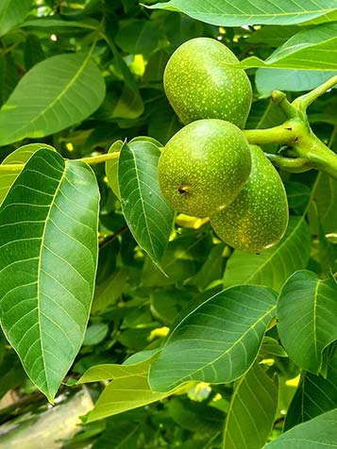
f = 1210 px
viewer distance to the large green leaf at (215, 339) (cm) ... 59.3
gripper opening for the large green leaf at (215, 339) (cm) ... 4.0
the large green leaf at (215, 339) tip-to-tip length (cm) ... 7.6
distance camera to the speckled green husk at (255, 209) (cm) ... 56.5
